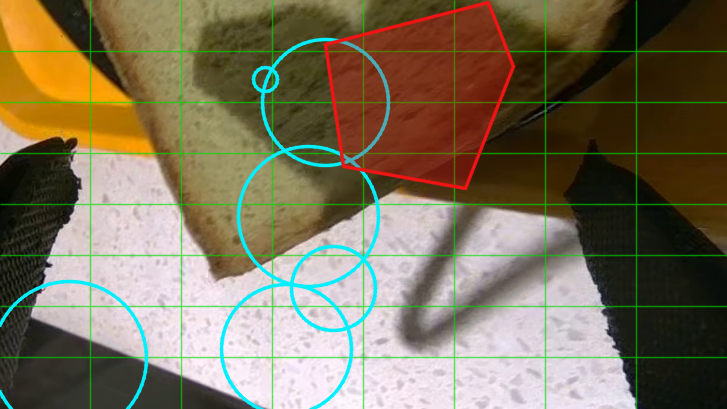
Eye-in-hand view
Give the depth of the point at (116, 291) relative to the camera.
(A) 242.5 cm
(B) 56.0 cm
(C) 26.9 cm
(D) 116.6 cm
(C)
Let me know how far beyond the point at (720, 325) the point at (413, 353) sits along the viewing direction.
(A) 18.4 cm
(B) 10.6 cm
(B)
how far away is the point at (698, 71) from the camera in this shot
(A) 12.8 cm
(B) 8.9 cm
(A)
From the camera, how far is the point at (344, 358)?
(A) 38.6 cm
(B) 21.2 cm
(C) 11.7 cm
(B)
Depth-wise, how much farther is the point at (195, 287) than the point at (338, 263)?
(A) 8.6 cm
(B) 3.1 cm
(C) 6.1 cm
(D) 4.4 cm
(D)
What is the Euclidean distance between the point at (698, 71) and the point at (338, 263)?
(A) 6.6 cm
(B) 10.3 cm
(B)
